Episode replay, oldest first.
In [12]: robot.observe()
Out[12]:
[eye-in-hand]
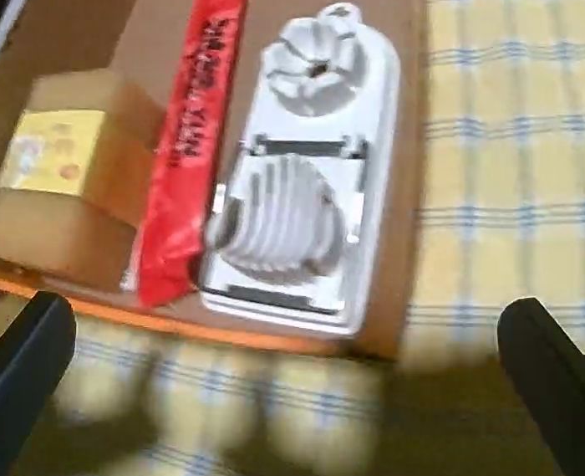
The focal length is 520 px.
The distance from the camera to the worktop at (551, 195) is 219 millimetres.
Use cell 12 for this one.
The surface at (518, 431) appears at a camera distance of 196 millimetres.
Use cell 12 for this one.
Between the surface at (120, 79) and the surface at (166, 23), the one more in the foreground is the surface at (120, 79).
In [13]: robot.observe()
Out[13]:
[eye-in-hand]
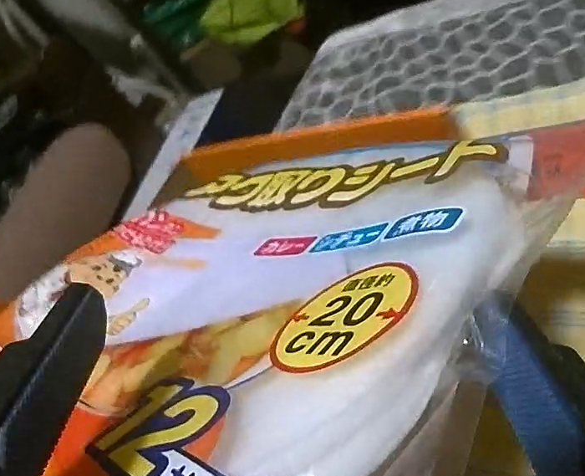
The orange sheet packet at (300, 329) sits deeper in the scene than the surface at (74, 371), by 32 millimetres.
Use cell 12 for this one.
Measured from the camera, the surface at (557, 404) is 82 millimetres away.
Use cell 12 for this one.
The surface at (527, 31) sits 245 millimetres from the camera.
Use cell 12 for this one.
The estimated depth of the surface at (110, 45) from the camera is 356 millimetres.
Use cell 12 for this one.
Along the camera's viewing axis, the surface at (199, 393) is 254 millimetres out.
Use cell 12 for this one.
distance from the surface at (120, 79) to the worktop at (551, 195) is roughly 235 millimetres
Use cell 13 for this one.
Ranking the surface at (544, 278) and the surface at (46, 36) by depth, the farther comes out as the surface at (46, 36).
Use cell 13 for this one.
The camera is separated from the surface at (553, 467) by 74 millimetres.
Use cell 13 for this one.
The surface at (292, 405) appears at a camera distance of 105 millimetres.
